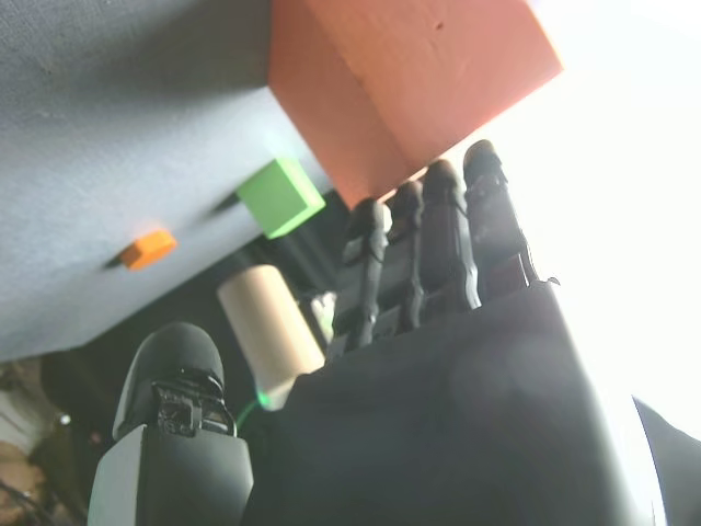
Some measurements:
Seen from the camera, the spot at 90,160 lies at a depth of nineteen centimetres.
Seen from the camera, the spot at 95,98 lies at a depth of fifteen centimetres.
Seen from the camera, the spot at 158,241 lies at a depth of thirty-six centimetres.
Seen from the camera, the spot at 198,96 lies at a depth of twenty centimetres.
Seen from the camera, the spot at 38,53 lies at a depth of twelve centimetres.
